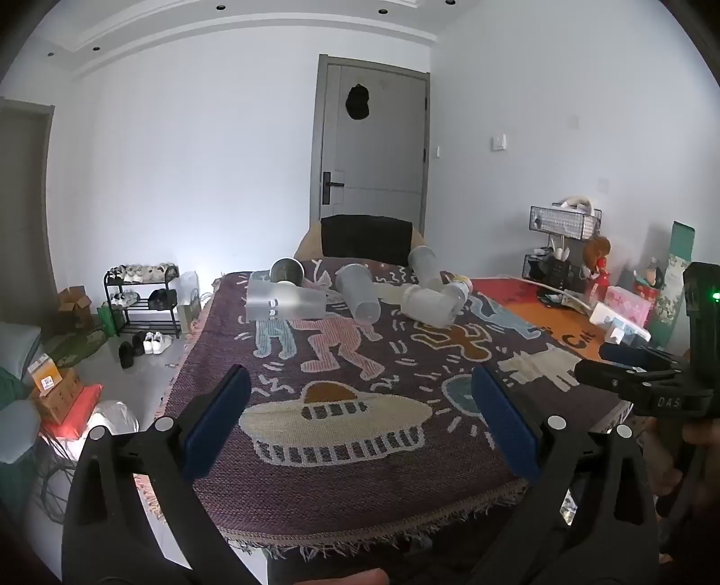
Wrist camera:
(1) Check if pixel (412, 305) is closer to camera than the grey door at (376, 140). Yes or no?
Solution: Yes
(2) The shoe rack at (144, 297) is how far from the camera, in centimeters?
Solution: 170.8cm
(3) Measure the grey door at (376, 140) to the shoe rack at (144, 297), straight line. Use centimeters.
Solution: 216.8cm
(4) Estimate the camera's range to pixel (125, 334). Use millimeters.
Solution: 1539mm
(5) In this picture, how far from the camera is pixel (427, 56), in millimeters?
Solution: 1646mm
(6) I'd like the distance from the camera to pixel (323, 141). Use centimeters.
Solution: 174.8cm
